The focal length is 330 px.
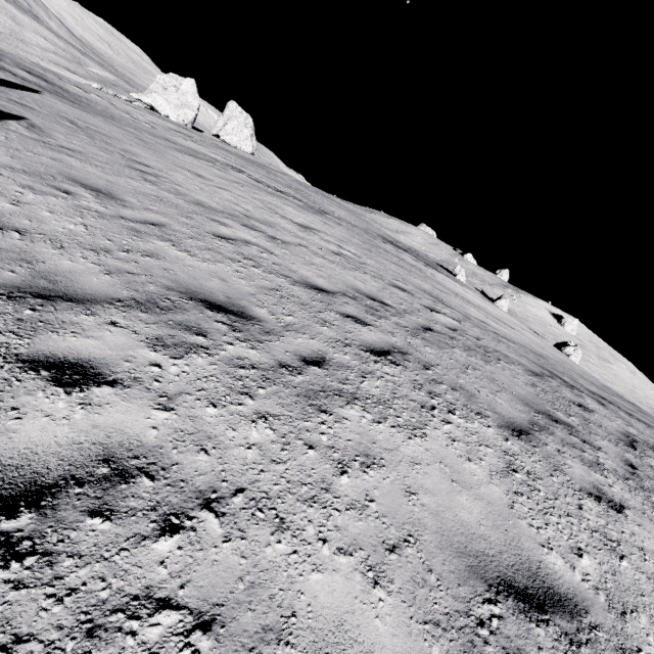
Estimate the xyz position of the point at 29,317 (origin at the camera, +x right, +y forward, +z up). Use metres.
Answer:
(-2.58, 2.83, 0.08)

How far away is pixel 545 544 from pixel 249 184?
48.7 feet

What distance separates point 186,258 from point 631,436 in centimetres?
971

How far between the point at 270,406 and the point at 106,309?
1962mm

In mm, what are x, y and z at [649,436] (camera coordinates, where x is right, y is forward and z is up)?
(7837, 7949, -2670)

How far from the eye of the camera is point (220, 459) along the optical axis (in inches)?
94.3

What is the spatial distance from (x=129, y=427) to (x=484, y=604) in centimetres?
278

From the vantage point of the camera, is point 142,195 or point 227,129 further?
point 227,129

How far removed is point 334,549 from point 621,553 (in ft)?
10.6

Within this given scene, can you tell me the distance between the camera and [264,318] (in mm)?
4484

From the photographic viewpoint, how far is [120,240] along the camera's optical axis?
4770 mm

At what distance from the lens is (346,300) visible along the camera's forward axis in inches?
262

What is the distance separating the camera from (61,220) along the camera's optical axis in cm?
457

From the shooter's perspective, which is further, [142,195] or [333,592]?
[142,195]

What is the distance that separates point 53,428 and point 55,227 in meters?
3.49

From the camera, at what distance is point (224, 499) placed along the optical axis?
2.16 metres

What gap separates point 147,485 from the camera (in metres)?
2.05

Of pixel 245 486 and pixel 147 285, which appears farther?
pixel 147 285

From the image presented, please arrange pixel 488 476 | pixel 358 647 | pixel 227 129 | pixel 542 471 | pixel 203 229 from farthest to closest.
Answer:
1. pixel 227 129
2. pixel 203 229
3. pixel 542 471
4. pixel 488 476
5. pixel 358 647

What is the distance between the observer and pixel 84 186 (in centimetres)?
598

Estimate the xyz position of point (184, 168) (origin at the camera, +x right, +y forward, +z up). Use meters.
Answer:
(-4.97, 11.40, 5.54)

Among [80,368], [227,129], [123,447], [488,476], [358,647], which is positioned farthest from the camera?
[227,129]

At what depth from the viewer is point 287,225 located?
1056cm
